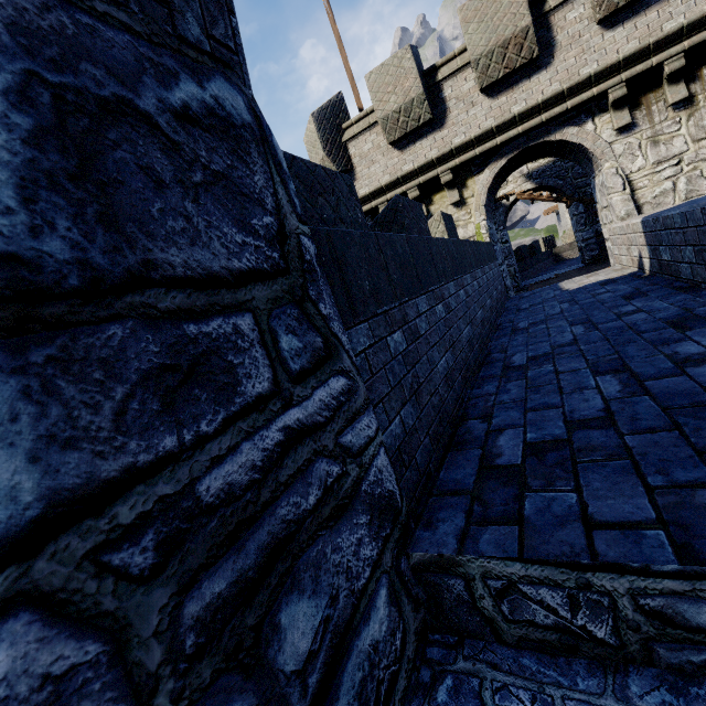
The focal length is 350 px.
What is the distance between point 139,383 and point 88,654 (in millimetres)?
534

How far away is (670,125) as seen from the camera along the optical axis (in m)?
7.99

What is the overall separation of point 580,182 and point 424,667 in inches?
741

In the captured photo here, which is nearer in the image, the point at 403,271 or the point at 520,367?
the point at 403,271

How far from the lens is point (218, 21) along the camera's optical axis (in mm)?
1451

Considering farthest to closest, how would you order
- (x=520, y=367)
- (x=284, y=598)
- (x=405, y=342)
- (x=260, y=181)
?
(x=520, y=367)
(x=405, y=342)
(x=260, y=181)
(x=284, y=598)

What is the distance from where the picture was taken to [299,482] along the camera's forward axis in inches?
49.1

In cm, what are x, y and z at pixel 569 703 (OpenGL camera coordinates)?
(83, -134, -135)

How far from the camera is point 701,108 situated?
7719 mm

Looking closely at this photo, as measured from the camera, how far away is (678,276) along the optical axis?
5.20 m

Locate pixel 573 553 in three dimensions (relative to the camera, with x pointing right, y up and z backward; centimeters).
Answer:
(90, -82, -144)

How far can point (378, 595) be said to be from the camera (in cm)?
149

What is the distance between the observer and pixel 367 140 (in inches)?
412

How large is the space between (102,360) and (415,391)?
196cm

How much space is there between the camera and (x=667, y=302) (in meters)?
4.43

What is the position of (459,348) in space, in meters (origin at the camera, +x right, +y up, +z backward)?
(1.16, 0.05, -3.85)

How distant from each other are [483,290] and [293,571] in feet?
20.2

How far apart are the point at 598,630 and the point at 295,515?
1327 millimetres

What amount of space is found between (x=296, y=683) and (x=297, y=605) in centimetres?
19

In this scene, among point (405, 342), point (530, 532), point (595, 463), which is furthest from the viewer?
point (405, 342)

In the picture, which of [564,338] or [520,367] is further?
[564,338]

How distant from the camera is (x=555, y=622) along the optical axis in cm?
149

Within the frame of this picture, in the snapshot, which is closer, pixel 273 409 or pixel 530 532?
pixel 273 409
